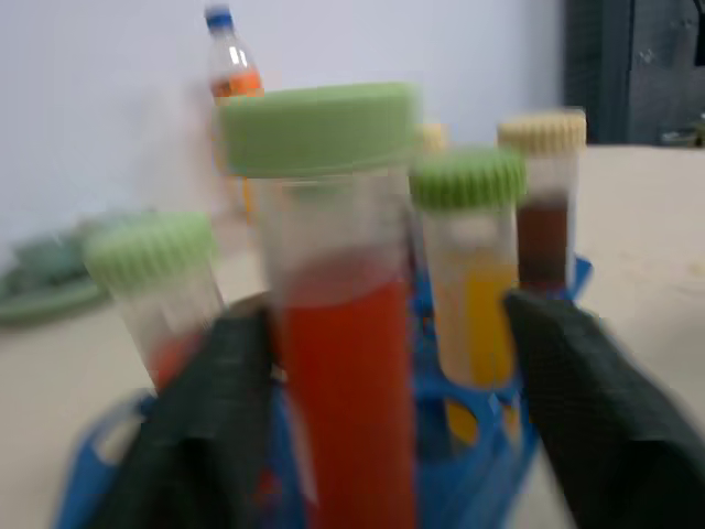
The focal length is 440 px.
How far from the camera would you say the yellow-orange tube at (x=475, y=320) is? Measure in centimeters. 13.7
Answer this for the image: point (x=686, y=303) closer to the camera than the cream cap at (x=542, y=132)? No
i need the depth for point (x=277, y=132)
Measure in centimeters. 6.6
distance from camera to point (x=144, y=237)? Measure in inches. 4.3
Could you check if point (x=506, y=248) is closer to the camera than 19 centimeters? Yes
